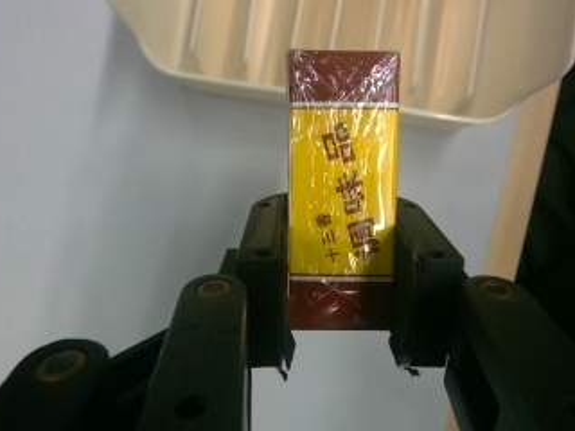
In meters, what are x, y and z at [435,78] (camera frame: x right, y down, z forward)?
(0.105, -0.097, 0.272)

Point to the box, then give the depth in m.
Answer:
(344, 191), 0.089 m

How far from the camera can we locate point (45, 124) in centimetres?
28.5

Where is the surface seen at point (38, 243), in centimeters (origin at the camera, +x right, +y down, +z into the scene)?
(-18.0, 2.0, 28.5)

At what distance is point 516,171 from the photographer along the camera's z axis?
0.282 m

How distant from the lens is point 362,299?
9.2 centimetres

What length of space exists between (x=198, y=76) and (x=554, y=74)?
0.623 feet

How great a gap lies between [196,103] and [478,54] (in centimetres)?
19.9

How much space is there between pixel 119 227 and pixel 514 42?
28.6 cm

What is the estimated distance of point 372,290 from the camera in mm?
92

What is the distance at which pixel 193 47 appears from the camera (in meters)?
0.272

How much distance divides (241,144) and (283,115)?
36 mm

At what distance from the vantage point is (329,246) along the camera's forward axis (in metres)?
0.091

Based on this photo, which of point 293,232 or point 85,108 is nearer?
point 293,232

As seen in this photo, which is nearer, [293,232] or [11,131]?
[293,232]

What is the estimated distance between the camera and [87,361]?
5.8 centimetres

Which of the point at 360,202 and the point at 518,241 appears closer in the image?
the point at 360,202

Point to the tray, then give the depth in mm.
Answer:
[457,61], 270 mm

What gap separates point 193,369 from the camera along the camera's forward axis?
54 mm
